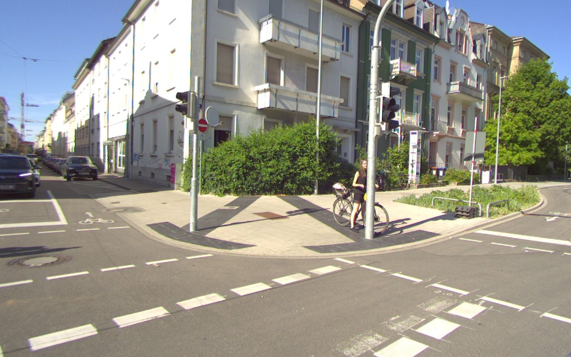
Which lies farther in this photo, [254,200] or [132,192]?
[132,192]

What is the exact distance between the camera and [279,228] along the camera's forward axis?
8.71 meters

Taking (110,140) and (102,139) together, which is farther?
(102,139)

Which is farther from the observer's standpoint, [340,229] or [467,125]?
[467,125]

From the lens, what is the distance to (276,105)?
19.2 meters

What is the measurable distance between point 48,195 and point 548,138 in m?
45.5

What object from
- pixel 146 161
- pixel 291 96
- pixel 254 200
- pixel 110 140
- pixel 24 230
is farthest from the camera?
pixel 110 140

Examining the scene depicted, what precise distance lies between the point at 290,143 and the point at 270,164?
1.39 m

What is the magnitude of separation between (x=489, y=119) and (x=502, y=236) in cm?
3664

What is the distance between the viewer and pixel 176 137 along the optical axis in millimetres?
18975

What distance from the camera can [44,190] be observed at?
17.5 meters

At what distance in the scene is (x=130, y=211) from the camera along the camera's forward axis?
38.1 feet

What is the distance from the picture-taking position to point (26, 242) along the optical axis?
22.8 feet

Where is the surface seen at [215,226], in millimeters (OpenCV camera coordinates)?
(-1702, 1131, 8851)

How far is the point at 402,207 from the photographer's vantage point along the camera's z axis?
1227cm

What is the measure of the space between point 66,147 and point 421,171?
72.5 meters

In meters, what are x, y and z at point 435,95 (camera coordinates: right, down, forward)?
(13.61, -7.24, 31.92)

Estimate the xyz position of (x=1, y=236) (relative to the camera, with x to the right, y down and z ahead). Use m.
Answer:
(-5.69, 1.12, 7.40)

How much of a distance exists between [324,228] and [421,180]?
15.7 meters

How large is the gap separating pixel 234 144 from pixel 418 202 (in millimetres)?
7782

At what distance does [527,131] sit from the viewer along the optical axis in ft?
109

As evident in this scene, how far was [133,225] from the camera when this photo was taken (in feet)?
30.5

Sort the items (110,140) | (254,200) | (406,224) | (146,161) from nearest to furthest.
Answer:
(406,224) → (254,200) → (146,161) → (110,140)
